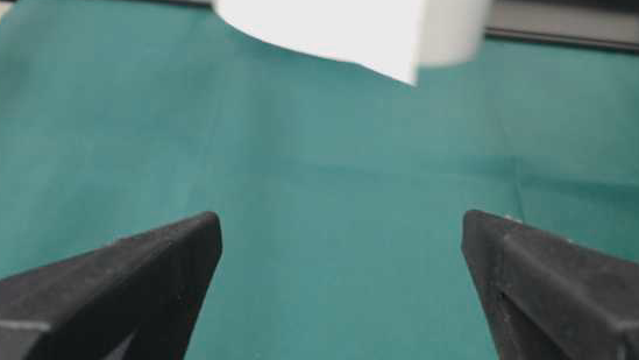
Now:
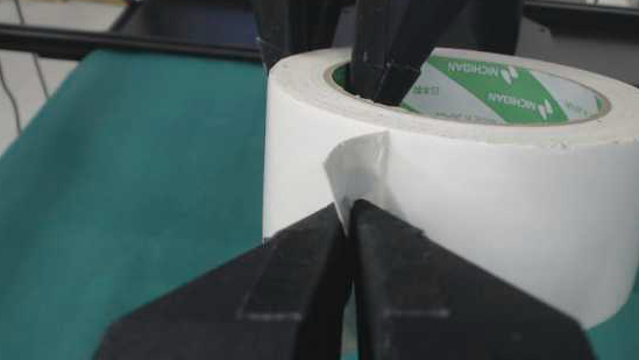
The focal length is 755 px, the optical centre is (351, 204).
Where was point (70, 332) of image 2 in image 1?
[20, 203]
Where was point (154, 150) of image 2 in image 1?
[87, 71]
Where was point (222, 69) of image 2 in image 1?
[147, 10]
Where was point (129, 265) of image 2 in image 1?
[69, 155]
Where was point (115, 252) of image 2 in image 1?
[57, 146]
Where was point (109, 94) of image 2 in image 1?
[45, 28]
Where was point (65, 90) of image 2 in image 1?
[3, 23]
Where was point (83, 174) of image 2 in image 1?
[24, 88]
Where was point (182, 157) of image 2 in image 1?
[112, 77]
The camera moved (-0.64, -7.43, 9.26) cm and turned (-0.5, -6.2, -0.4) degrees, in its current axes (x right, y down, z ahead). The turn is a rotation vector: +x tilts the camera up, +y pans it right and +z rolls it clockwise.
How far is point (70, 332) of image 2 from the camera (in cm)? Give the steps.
Match in image 1: (20, 203)
Lens distortion: small
With the camera's turn undone = (20, 203) rotated by (0.5, 6.2, 0.4) degrees = (113, 195)
Parallax in y = 195 - 332 = -137 px
Pixels from centre = 195 - 204 = -9 px
Depth = (focal length * move down - pixels from centre * move ahead) / parallax = (755 * (-7.43) - (-9) * 9.26) / (-137) = (-5609.65 - (-83.34)) / (-137) = -5526.31 / (-137) = 40.3 cm
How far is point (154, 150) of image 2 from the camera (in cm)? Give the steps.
Match in image 1: (87, 71)
Lens distortion: small
With the camera's turn undone = (87, 71) rotated by (0.5, 6.2, 0.4) degrees = (176, 67)
Parallax in y = 67 - 150 = -83 px
Pixels from centre = 67 - 204 = -137 px
Depth = (focal length * move down - pixels from centre * move ahead) / parallax = (755 * (-7.43) - (-137) * 9.26) / (-83) = (-5609.65 - (-1268.62)) / (-83) = -4341.03 / (-83) = 52.3 cm
